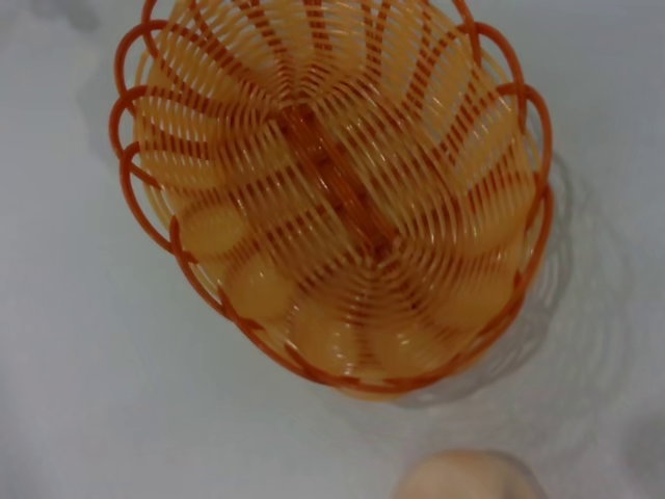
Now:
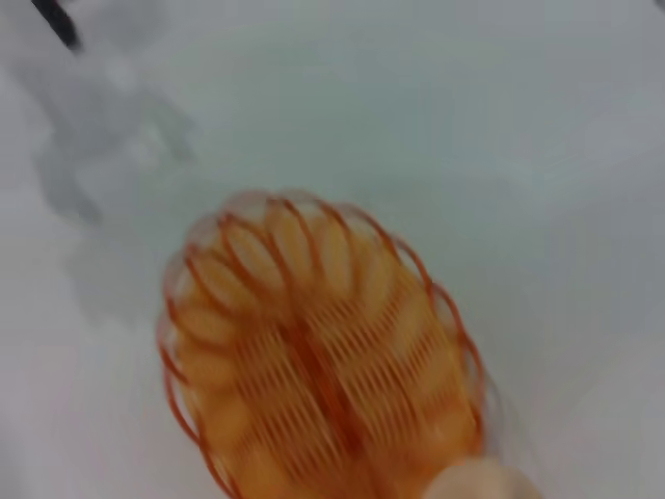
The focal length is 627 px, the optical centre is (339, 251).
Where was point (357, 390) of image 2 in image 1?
[381, 183]
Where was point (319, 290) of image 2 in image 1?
[324, 68]
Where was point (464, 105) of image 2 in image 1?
out of view
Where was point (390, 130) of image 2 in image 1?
out of view
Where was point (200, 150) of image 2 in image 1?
out of view
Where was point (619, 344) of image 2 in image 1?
out of view
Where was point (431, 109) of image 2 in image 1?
out of view
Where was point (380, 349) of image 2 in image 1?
[408, 130]
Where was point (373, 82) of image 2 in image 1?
out of view
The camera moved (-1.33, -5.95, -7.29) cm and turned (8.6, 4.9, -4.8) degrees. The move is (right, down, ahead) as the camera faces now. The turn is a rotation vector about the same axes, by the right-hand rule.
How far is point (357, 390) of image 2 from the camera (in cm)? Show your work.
Match in image 1: (381, 183)
Lens distortion: small
With the camera's turn undone = (381, 183) rotated by (-8.6, -4.9, 4.8) degrees = (329, 279)
Parallax in y = 279 - 390 = -111 px
Pixels from centre = 279 - 251 = 28 px
Depth = (focal length * move down - pixels from centre * move ahead) / parallax = (627 * (-5.95) - 28 * (-7.29)) / (-111) = (-3730.65 - (-204.12)) / (-111) = -3526.53 / (-111) = 31.8 cm
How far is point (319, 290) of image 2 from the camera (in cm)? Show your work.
Match in image 1: (324, 68)
Lens distortion: small
With the camera's turn undone = (324, 68) rotated by (-8.6, -4.9, 4.8) degrees = (283, 163)
Parallax in y = 163 - 290 = -127 px
Pixels from centre = 163 - 251 = -88 px
Depth = (focal length * move down - pixels from centre * move ahead) / parallax = (627 * (-5.95) - (-88) * (-7.29)) / (-127) = (-3730.65 - 641.52) / (-127) = -4372.17 / (-127) = 34.4 cm
